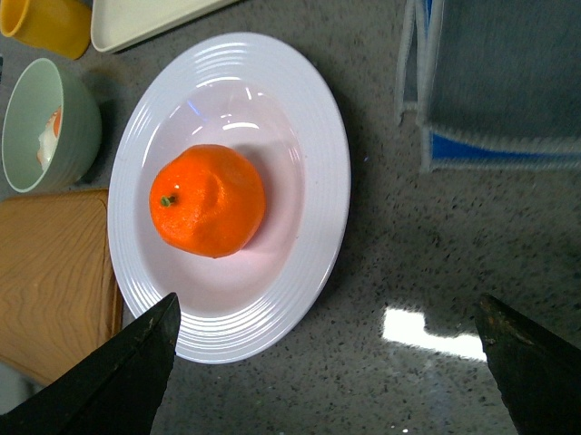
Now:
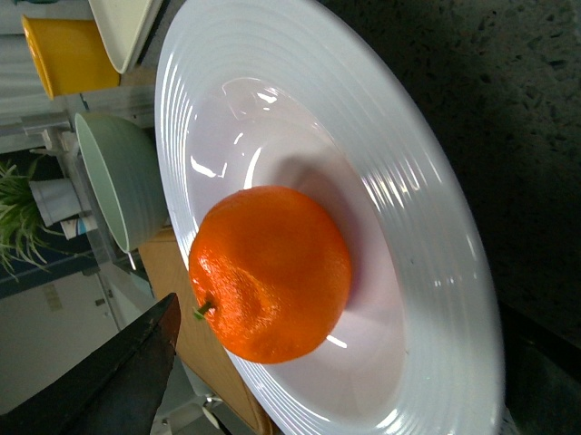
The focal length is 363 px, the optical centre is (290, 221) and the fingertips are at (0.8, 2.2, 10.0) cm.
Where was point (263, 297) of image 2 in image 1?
[221, 196]
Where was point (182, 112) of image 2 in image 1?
[182, 88]
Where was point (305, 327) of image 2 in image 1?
[234, 228]
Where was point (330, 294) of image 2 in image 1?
[254, 214]
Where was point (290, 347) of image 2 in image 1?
[217, 241]
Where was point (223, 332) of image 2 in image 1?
[175, 219]
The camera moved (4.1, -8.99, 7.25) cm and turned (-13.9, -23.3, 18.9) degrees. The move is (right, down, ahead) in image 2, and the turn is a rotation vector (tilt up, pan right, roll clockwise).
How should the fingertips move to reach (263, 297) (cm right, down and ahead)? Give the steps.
Match in image 1: (221, 196)
Lens distortion: small
With the camera's turn undone = (221, 196) rotated by (13.9, 23.3, -18.9) degrees = (349, 105)
Parallax in y = 105 - 297 = -192 px
Pixels from centre = 105 - 221 = -116 px
Depth = (focal length × move down - pixels from centre × move ahead) / parallax = (363 × (-8.99) - (-116) × 7.25) / (-192) = (-3263.37 - (-841)) / (-192) = -2422.37 / (-192) = 12.6 cm
Right of the camera = (x - centre x) × depth / focal length = (263 - 290) × 12.6 / 363 = -0.9 cm
Down from the camera = (y - centre y) × depth / focal length = (297 - 221) × 12.6 / 363 = 2.6 cm
From the fingertips = (right, down, depth) - fingertips = (-0.9, 2.6, 12.6) - (0.8, 2.2, 10.0) = (-1.7, 0.4, 2.6) cm
Is that point where the fingertips would close? no
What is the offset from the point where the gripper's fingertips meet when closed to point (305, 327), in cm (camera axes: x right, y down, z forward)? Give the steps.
Match in image 1: (234, 228)
Lens distortion: small
With the camera's turn undone = (234, 228) rotated by (13.9, 23.3, -18.9) degrees = (373, 132)
Parallax in y = 132 - 327 = -195 px
Pixels from centre = 132 - 221 = -89 px
Depth = (focal length × move down - pixels from centre × move ahead) / parallax = (363 × (-8.99) - (-89) × 7.25) / (-195) = (-3263.37 - (-645.25)) / (-195) = -2618.12 / (-195) = 13.4 cm
Right of the camera = (x - centre x) × depth / focal length = (305 - 290) × 13.4 / 363 = 0.6 cm
Down from the camera = (y - centre y) × depth / focal length = (327 - 221) × 13.4 / 363 = 3.9 cm
From the fingertips = (right, down, depth) - fingertips = (0.6, 3.9, 13.4) - (0.8, 2.2, 10.0) = (-0.2, 1.7, 3.4) cm
Is that point where the fingertips would close? no
